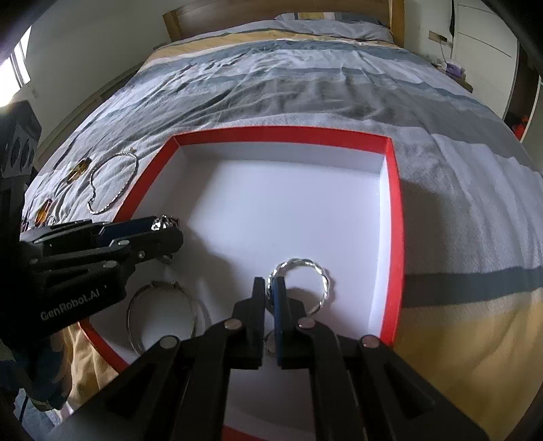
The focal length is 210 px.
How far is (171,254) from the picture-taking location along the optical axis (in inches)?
5.94

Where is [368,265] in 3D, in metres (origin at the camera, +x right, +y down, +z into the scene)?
(0.064, 0.024, 0.122)

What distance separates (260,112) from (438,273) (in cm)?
26.1

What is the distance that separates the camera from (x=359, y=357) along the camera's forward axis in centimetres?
6.0

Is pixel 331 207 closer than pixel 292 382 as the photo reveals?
No

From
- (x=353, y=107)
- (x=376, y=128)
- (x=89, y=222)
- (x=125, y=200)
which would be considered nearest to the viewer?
(x=89, y=222)

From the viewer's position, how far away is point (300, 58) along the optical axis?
0.422 metres

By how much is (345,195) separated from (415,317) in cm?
10.2

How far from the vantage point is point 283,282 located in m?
0.113

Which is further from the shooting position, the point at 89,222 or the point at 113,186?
the point at 113,186

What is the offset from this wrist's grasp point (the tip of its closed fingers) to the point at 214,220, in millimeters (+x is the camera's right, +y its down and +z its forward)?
(-44, -43, 33)

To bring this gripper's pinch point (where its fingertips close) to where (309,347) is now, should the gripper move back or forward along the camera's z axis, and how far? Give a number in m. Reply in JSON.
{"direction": "back", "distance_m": 0.060}

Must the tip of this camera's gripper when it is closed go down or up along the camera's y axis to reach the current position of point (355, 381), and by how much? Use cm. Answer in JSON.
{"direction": "down", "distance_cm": 2.0}

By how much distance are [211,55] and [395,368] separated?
1.124 m

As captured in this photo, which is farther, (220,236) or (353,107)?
(353,107)

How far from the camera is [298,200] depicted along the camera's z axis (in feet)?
0.515

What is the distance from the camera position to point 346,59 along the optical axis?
1.297 ft

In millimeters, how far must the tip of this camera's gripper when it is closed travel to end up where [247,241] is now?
37

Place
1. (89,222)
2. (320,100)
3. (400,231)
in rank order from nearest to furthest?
(400,231) < (89,222) < (320,100)

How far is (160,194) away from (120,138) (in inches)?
10.47

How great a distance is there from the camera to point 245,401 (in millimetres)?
93

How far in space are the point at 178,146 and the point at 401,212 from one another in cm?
20.8

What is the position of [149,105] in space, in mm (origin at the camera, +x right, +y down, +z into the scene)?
(-288, -297, 378)

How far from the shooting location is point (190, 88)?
0.383m

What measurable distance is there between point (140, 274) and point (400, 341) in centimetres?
19.7

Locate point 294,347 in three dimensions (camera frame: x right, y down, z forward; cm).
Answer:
(1.0, 4.6, 7.0)

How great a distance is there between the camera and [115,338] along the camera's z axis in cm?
12.0
